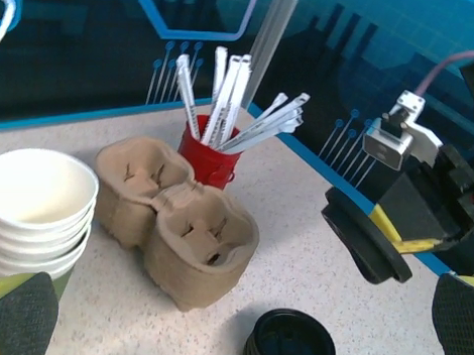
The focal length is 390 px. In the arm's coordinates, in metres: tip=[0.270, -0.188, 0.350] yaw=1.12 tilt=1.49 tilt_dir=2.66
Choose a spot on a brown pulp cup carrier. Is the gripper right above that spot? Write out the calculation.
Brown pulp cup carrier: at (197, 237)
Spot straight below the gripper: below the image
Error right in the image ~ 0.043 m
Error up in the image ~ 0.279 m
Image right, in the arm's axes = (cos(yaw), sin(yaw)) = (cos(1.12), sin(1.12)) = (0.436, 0.900)
Image up, in the arm's axes = (-sin(yaw), cos(yaw)) = (-0.900, 0.436)
Move = error right * image right + error up * image up = 0.043 * (0.436, 0.900) + 0.279 * (-0.900, 0.436) = (-0.232, 0.160) m
Target = tip + move = (0.270, -0.188) + (-0.232, 0.160) = (0.038, -0.028) m
Distance to move = sqrt((-0.232)**2 + 0.160**2) = 0.282 m
Lined up (within 0.02 m)? 0.282 >= 0.02, so no
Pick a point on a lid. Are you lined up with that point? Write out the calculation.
Lid: at (293, 344)
Spot straight below the gripper: below the image
Error right in the image ~ 0.173 m
Error up in the image ~ 0.191 m
Image right, in the arm's axes = (cos(yaw), sin(yaw)) = (cos(1.12), sin(1.12)) = (0.436, 0.900)
Image up, in the arm's axes = (-sin(yaw), cos(yaw)) = (-0.900, 0.436)
Move = error right * image right + error up * image up = 0.173 * (0.436, 0.900) + 0.191 * (-0.900, 0.436) = (-0.096, 0.239) m
Target = tip + move = (0.270, -0.188) + (-0.096, 0.239) = (0.174, 0.051) m
Distance to move = sqrt((-0.096)**2 + 0.239**2) = 0.258 m
Lined up (within 0.02 m)? 0.258 >= 0.02, so no
